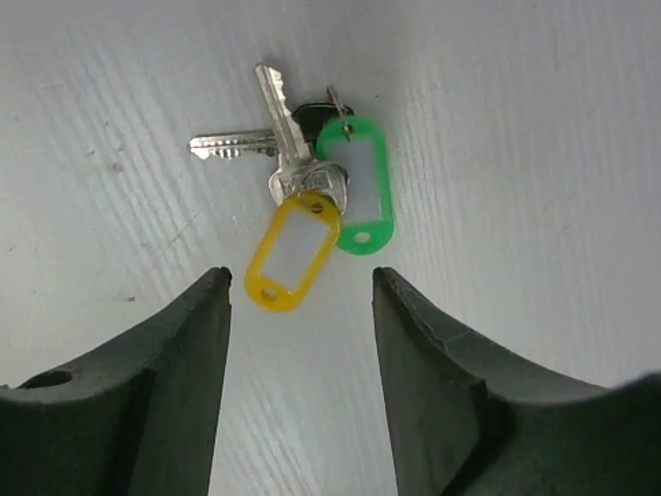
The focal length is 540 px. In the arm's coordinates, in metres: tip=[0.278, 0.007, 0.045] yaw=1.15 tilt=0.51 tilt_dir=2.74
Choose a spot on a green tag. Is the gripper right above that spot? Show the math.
Green tag: pixel (362, 192)
Where the gripper would land: (303, 229)
Gap right in the image ≈ 0.019 m
Gap up in the image ≈ 0.013 m
Image right, in the arm's axes = (cos(yaw), sin(yaw)) = (cos(1.15), sin(1.15)) = (0.408, 0.913)
Image up, in the arm's axes = (-sin(yaw), cos(yaw)) = (-0.913, 0.408)
Move = gap right · image right + gap up · image up = 0.019 · (0.408, 0.913) + 0.013 · (-0.913, 0.408) = (-0.004, 0.023) m
Goal = tip + move = (0.278, 0.007) + (-0.004, 0.023) = (0.274, 0.030) m
Length of the move = √((-0.004)² + 0.023²) = 0.023 m
Lined up (within 0.02 m)? 0.023 ≥ 0.02, so no
